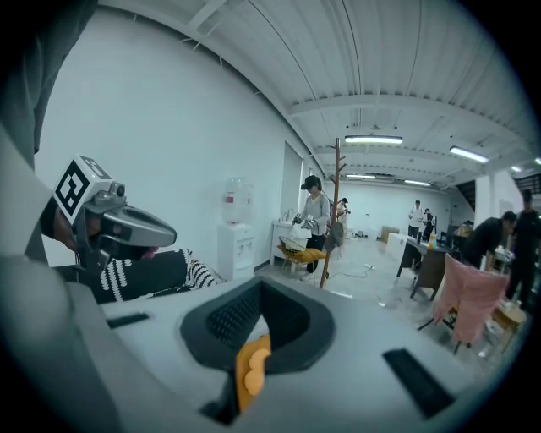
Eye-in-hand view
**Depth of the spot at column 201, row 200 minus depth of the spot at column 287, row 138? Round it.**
-1.2 m

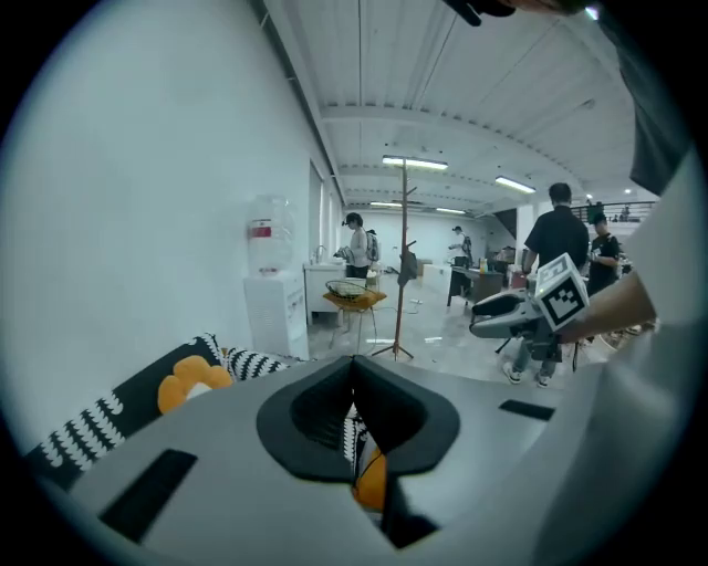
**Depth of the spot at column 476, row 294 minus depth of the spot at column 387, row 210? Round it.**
-2.8 m

